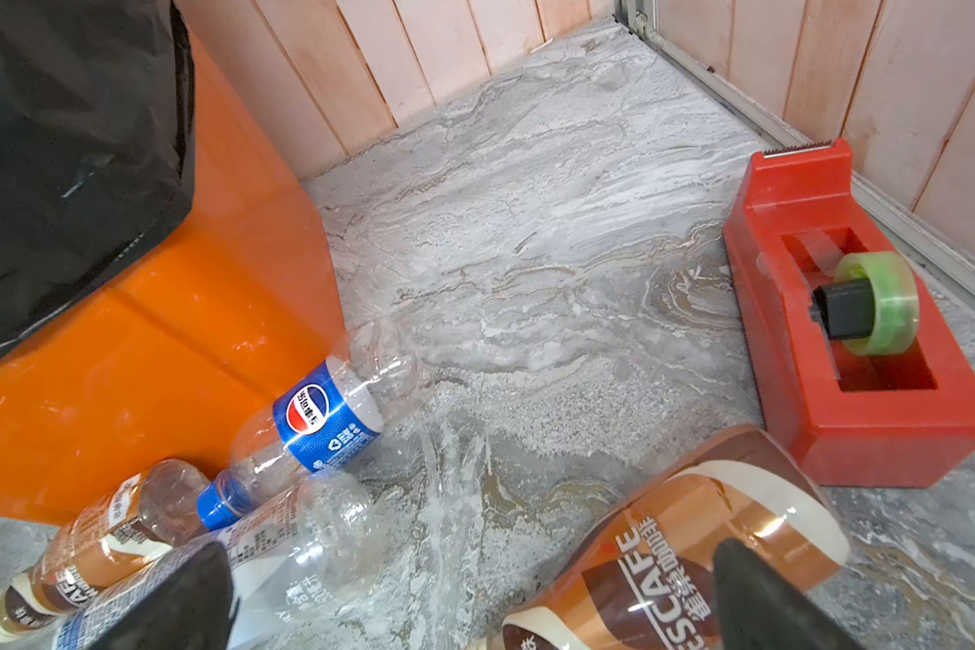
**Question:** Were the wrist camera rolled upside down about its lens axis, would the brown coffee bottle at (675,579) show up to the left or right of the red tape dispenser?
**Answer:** right

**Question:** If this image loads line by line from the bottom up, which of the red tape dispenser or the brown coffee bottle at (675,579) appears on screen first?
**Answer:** the brown coffee bottle

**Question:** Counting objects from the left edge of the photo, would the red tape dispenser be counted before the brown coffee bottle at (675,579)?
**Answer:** no

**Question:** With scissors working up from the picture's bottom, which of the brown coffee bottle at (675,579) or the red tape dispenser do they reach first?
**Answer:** the brown coffee bottle

